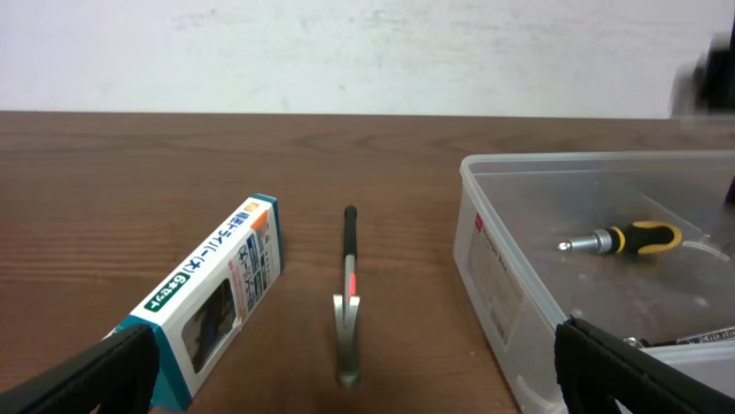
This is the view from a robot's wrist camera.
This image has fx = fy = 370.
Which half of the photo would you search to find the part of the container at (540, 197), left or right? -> Right
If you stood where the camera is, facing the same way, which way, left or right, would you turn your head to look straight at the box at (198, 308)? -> Left
